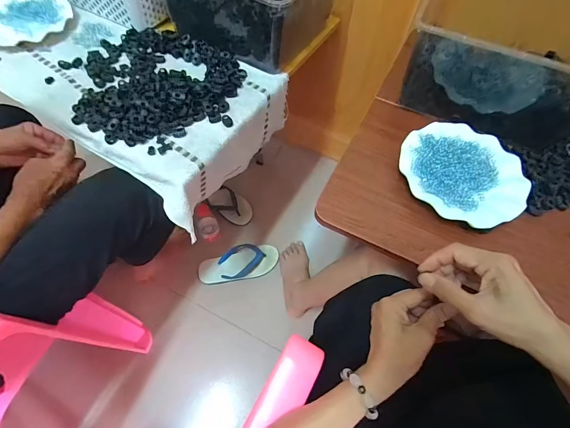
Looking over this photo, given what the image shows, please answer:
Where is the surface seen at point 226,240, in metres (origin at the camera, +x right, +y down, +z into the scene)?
(-0.185, 0.084, 0.966)

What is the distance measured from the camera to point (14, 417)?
25.67 inches

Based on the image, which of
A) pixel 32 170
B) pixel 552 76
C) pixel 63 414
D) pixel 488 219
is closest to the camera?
pixel 488 219

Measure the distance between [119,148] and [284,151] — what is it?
0.69 meters

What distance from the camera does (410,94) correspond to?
0.52 metres

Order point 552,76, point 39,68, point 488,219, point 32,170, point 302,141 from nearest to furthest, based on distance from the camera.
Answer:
point 488,219, point 552,76, point 32,170, point 39,68, point 302,141

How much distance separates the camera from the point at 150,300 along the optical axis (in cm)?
86.3

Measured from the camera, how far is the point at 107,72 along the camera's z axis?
565mm

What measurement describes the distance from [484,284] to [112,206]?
515mm

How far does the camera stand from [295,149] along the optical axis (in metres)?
1.11

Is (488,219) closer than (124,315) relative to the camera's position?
Yes

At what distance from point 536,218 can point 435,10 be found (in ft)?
1.49

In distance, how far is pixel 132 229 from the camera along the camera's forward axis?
519 mm

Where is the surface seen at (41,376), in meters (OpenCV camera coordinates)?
(-0.559, 0.373, 0.705)

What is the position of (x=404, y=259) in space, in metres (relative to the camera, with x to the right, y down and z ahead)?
(0.158, 0.060, 0.400)

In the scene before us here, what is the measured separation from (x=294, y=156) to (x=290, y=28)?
58.6 cm

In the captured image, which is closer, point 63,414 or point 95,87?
point 95,87

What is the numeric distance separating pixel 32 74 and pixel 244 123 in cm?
38.2

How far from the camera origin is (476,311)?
28.6 centimetres

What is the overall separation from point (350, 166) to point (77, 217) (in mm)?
420

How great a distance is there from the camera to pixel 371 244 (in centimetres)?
41.3

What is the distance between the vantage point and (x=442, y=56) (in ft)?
1.54

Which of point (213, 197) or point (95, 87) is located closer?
point (95, 87)
